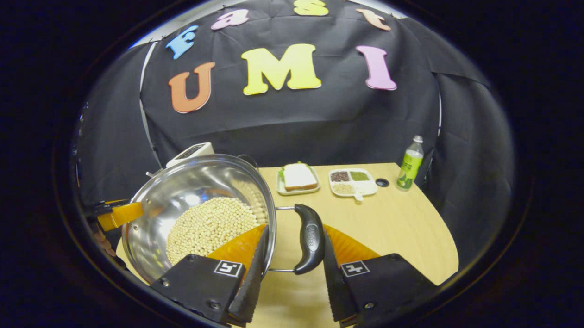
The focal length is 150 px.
Operator: Say which is nearer to the lens: the spot at (353, 199) or the spot at (274, 145).
Options: the spot at (353, 199) | the spot at (274, 145)
Robot: the spot at (353, 199)
Operator: Say which is nearer to the lens: the spot at (239, 207) or the spot at (334, 81).
Options: the spot at (239, 207) | the spot at (334, 81)
Robot: the spot at (239, 207)
Operator: Say which is nearer to the lens: the spot at (271, 115) or the spot at (370, 261).
Options: the spot at (370, 261) | the spot at (271, 115)
Robot: the spot at (370, 261)
Operator: How far off is the spot at (408, 224) from whoever took this picture?
Options: 14.0 cm | 27.9 cm | 7.0 cm
Robot: 27.9 cm
Operator: Tell me the distance between the spot at (239, 207) and the spot at (408, 224).
Options: 42.0 cm | 26.1 cm
Robot: 42.0 cm
Operator: Estimate the real-world distance between the spot at (271, 115) and the spot at (353, 199).
Options: 53.1 cm | 116.2 cm
Robot: 53.1 cm
Operator: Measure the spot at (370, 261) to the spot at (274, 145), straight line.
Options: 69.1 cm | 39.1 cm
Robot: 69.1 cm
